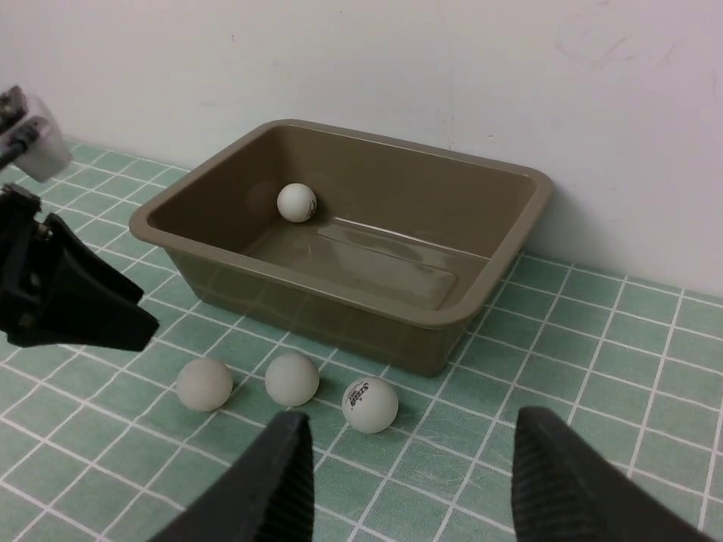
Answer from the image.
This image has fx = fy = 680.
In terms of distance to the camera, which is greater: pixel (337, 432) or pixel (149, 318)? Answer: pixel (337, 432)
Judging by depth only, is pixel (492, 226) nearer to the viewer than pixel (372, 324)? True or false? Answer: false
How much distance separates the camera from pixel (579, 245) in cm? Answer: 63.4 cm
For this image, is pixel (194, 181) less than 40 cm away from the camera? True or false? Answer: false
What's the distance from my viewpoint to pixel (502, 483) in cm? Answer: 45.6 cm
